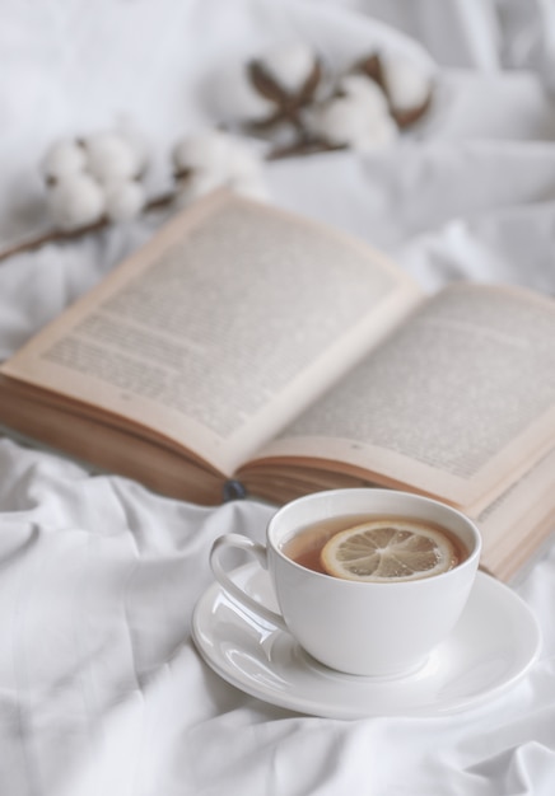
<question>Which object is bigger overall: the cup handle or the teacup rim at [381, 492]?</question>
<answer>The teacup rim comes out bigger.</answer>
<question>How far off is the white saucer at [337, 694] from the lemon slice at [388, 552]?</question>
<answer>Close to 6.5 centimetres.</answer>
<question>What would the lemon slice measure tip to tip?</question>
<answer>Best guess, 5.9 centimetres.</answer>
